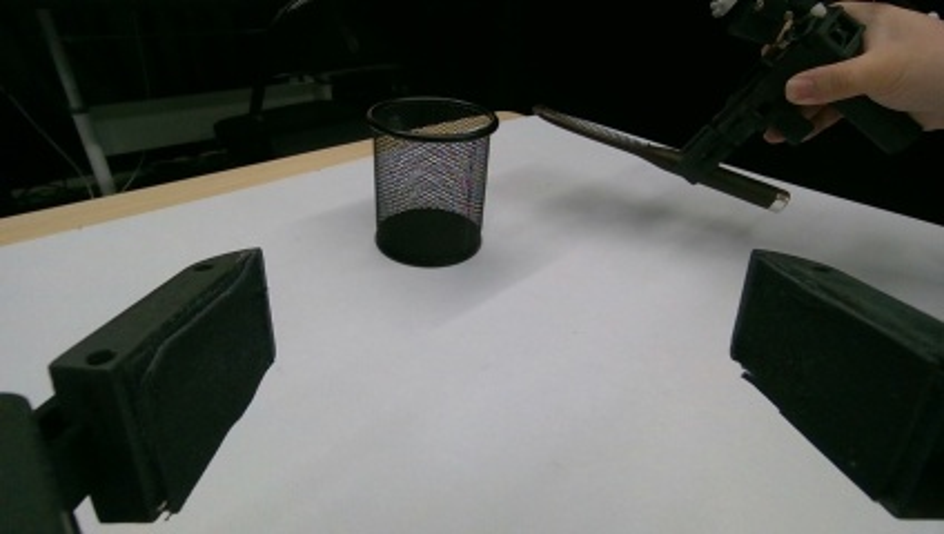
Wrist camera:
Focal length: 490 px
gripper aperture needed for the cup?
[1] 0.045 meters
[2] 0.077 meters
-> 2
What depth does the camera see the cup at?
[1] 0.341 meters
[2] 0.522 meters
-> 1
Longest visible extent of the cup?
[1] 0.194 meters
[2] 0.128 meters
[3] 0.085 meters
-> 2
